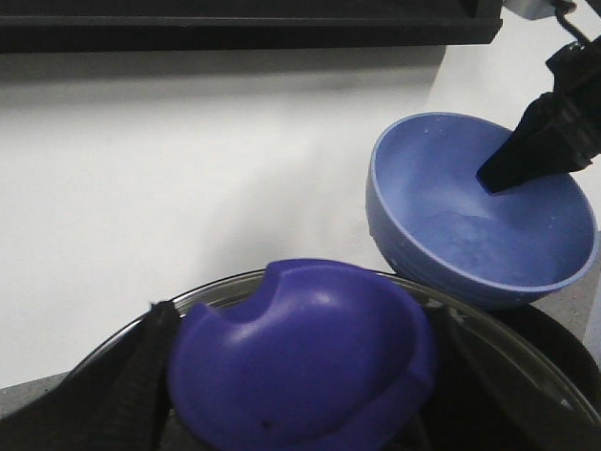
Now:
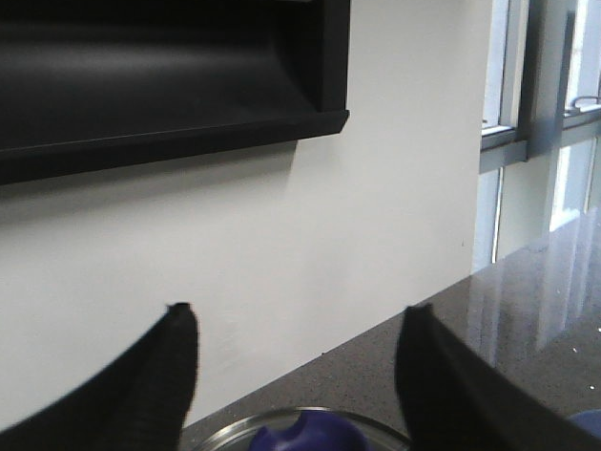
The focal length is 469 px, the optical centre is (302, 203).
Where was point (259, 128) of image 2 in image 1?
[414, 26]
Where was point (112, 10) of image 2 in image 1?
out of view
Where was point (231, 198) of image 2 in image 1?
[375, 103]
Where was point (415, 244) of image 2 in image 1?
hidden
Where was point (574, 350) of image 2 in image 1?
out of view
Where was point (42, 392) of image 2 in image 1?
[212, 241]
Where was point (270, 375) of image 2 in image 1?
hidden
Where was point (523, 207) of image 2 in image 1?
out of view
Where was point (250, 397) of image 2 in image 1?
hidden
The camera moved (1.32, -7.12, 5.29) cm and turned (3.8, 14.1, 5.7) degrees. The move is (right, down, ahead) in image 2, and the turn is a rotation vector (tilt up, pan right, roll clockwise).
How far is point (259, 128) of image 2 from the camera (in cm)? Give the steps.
In image 1: (414, 26)
Lens distortion: small
With the camera's turn undone = (414, 26) rotated by (-3.8, -14.1, -5.7) degrees = (280, 60)
Parallax in y = 60 - 128 = -68 px
Pixels from centre = 60 - 203 = -143 px
Depth = (focal length * move down - pixels from centre * move ahead) / parallax = (469 * (-7.12) - (-143) * 5.29) / (-68) = (-3339.28 - (-756.47)) / (-68) = -2582.81 / (-68) = 38.0 cm
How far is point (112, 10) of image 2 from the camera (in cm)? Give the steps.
In image 1: out of view, so can't triangulate
Depth by eye ≈ 33.4 cm
